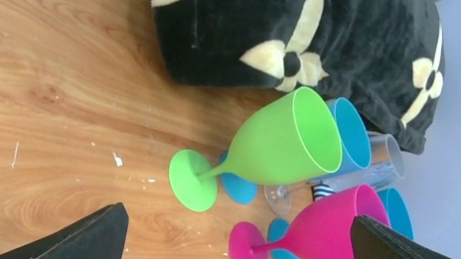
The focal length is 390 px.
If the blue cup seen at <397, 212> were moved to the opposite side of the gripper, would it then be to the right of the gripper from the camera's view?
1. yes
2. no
2.
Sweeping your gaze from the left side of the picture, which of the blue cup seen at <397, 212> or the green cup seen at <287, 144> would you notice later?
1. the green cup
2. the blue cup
2.
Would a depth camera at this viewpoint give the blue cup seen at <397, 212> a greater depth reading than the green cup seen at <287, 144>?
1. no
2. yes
2.
